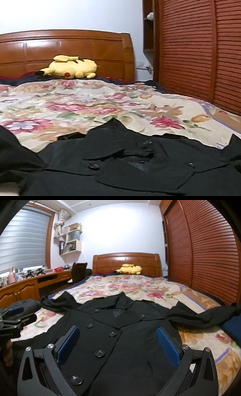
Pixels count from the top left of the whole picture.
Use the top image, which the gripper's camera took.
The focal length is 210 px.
The spot at pixel 103,43 or the spot at pixel 4,67, farther from camera? Answer: The spot at pixel 103,43
How far is it from the spot at pixel 21,76 over to the spot at pixel 103,43 in metres? No need to be exact. Answer: 0.9 m
Is the spot at pixel 21,76 in excess of 1 m from the lens? Answer: Yes
whats closer to the camera the spot at pixel 184,29 or the spot at pixel 206,170 Answer: The spot at pixel 206,170
Which is nearer to the camera, would you say: the spot at pixel 132,92 or the spot at pixel 145,11? Answer: The spot at pixel 132,92
How far is the spot at pixel 145,11 to the spot at pixel 132,92 in metres? No need to be exact. Answer: 1.2 m
Estimate, in the real 3D scene, the distance from the spot at pixel 4,67 to the spot at pixel 206,170. Report lengths in metres. No need to be exact. Answer: 1.8 m
